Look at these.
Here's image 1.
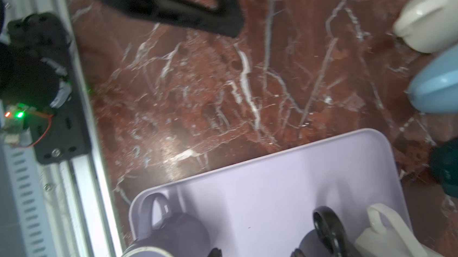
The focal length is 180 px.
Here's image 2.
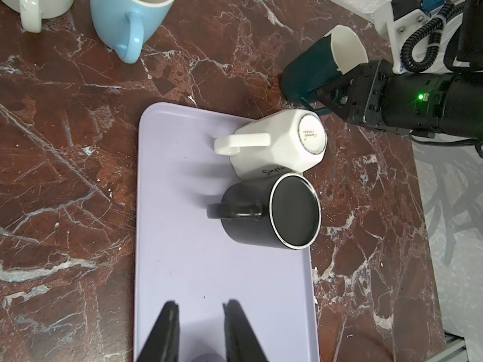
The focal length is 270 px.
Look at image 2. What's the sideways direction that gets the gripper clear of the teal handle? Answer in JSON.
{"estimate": "right"}
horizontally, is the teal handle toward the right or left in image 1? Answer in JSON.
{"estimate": "right"}
